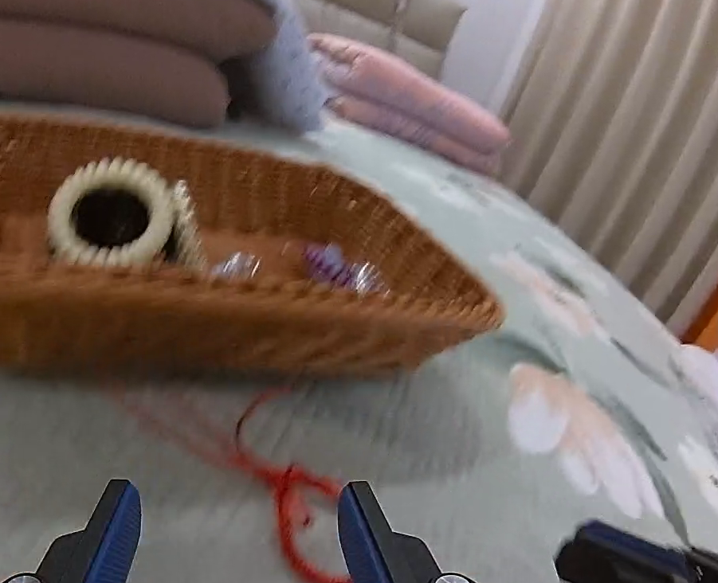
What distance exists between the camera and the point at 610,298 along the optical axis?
919 millimetres

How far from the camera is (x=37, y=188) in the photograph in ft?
0.806

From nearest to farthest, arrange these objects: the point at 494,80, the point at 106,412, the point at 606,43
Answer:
the point at 106,412, the point at 606,43, the point at 494,80

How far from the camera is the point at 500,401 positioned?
0.321 m

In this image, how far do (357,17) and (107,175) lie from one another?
1818 millimetres

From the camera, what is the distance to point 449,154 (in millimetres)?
1473

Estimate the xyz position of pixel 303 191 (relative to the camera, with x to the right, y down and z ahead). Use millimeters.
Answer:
(-39, -75, 361)

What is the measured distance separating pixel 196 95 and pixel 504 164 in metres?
1.985

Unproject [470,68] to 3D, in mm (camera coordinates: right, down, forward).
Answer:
(593, -1096, 2214)

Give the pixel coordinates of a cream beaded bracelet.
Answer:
[111,214]

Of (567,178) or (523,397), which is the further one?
(567,178)

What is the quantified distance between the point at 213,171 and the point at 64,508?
0.242m

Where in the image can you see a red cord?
(294, 505)

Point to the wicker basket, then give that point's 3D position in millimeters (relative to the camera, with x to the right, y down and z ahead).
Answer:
(174, 314), at (-58, 7, 149)

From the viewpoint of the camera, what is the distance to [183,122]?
58.8cm

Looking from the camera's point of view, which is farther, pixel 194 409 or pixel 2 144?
pixel 2 144

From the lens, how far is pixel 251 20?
58.7 centimetres

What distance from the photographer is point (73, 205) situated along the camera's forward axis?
0.184 m

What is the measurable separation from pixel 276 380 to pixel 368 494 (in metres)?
0.131

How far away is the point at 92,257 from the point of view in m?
0.173
